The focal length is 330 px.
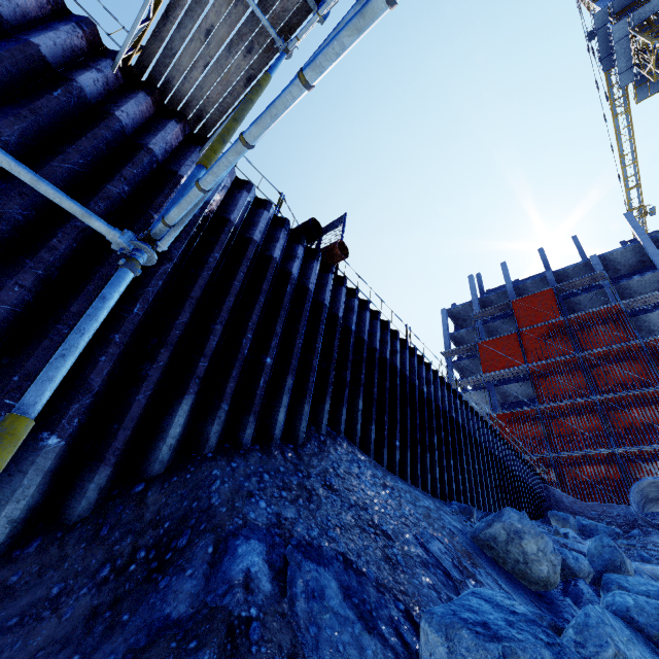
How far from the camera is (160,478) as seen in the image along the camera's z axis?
11.6 feet

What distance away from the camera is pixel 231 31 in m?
4.65

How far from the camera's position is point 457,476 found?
31.6ft

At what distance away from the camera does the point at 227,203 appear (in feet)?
19.3

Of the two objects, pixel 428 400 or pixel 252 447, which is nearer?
pixel 252 447

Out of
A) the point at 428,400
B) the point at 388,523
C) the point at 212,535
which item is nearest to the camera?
the point at 212,535

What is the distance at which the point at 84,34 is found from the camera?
4621mm

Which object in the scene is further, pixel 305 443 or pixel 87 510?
pixel 305 443

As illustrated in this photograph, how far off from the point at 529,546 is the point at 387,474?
236 centimetres

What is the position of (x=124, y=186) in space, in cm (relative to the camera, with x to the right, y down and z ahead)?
(-272, -189, 436)

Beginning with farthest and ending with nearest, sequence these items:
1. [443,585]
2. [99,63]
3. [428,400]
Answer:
1. [428,400]
2. [99,63]
3. [443,585]

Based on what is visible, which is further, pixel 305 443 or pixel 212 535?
pixel 305 443

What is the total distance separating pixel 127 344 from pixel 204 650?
2.96m

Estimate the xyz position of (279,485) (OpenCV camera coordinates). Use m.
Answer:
(-0.61, 1.90, 4.02)

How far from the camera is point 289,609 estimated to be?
2.51m

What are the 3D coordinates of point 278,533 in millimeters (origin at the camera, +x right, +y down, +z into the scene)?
(-500, 2005, 3232)

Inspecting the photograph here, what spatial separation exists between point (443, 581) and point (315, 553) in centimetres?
166

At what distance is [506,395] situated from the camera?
3434 centimetres

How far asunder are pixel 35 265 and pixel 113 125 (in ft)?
8.00

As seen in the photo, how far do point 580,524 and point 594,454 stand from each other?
14.2 metres

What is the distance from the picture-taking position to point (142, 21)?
4461 mm

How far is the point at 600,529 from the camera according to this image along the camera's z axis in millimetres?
13250

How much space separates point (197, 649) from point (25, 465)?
7.00ft
